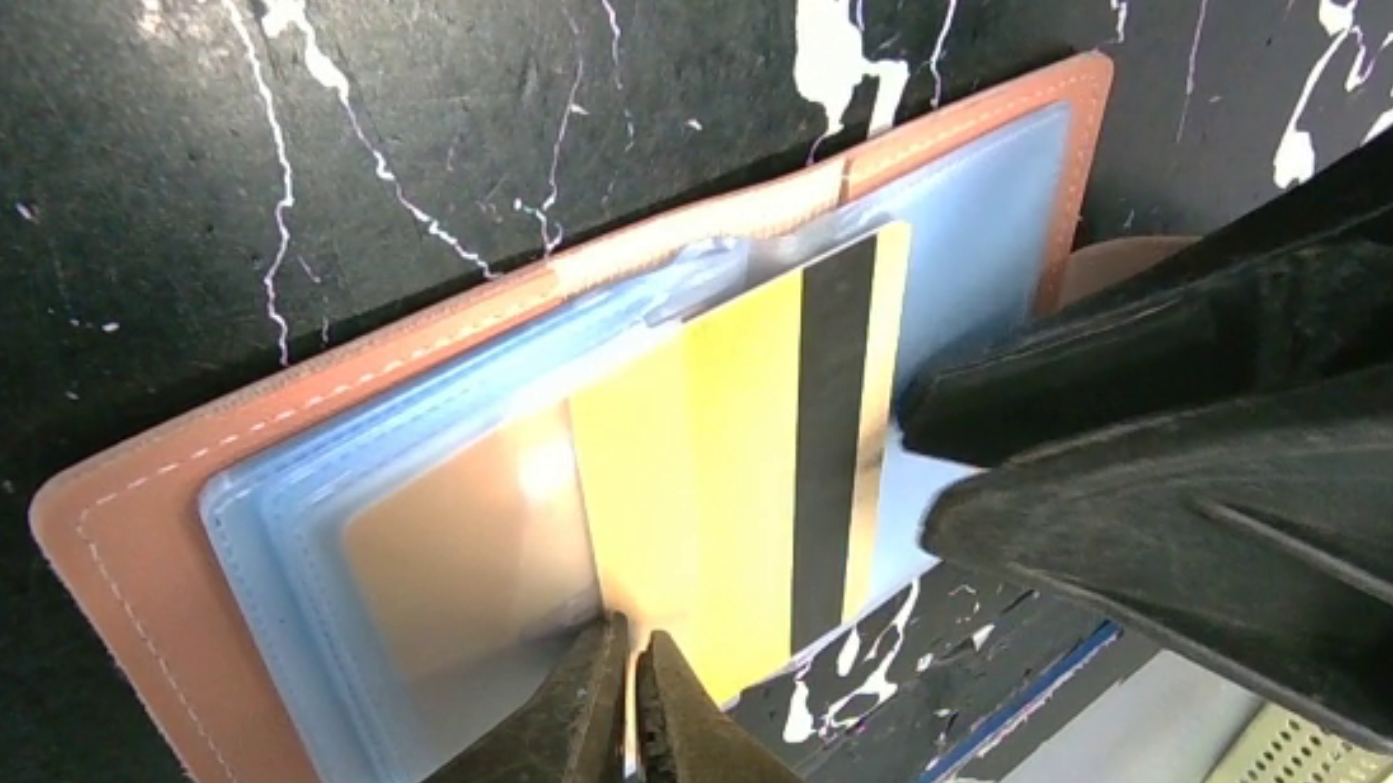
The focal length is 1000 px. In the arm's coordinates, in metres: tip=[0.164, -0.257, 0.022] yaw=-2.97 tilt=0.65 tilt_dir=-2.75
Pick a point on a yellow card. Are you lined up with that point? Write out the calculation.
Yellow card: at (720, 484)
Spot straight below the gripper: (587, 601)
Gap right in the picture ≈ 0.018 m
Gap up in the picture ≈ 0.021 m
Picture right, in the arm's axes = (cos(yaw), sin(yaw)) = (cos(-2.97), sin(-2.97)) = (-0.985, -0.171)
Picture up, in the arm's axes = (-sin(yaw), cos(yaw)) = (0.171, -0.985)
Move = gap right · picture right + gap up · picture up = 0.018 · (-0.985, -0.171) + 0.021 · (0.171, -0.985) = (-0.014, -0.024) m
Target = tip + move = (0.164, -0.257) + (-0.014, -0.024) = (0.150, -0.281) m
Distance to move = √((-0.014)² + (-0.024)²) = 0.028 m
Lined up (within 0.02 m)? 0.028 ≥ 0.02, so no
